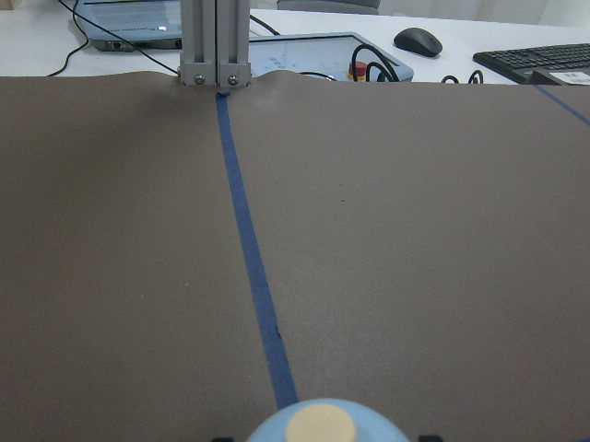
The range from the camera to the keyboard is 86.0cm.
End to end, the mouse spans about 9.7cm.
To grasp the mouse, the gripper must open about 5.2cm.
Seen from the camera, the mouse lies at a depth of 88.0cm.
